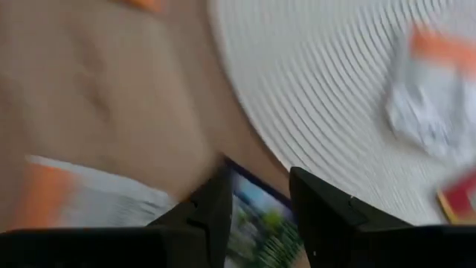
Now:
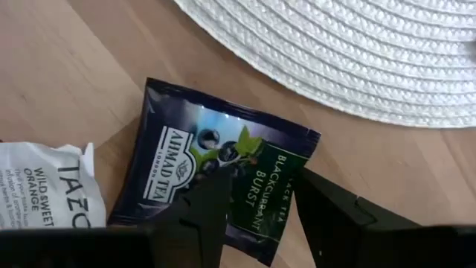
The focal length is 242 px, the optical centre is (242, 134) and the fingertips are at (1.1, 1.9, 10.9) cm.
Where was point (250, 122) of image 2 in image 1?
[273, 198]
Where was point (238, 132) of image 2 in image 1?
[268, 208]
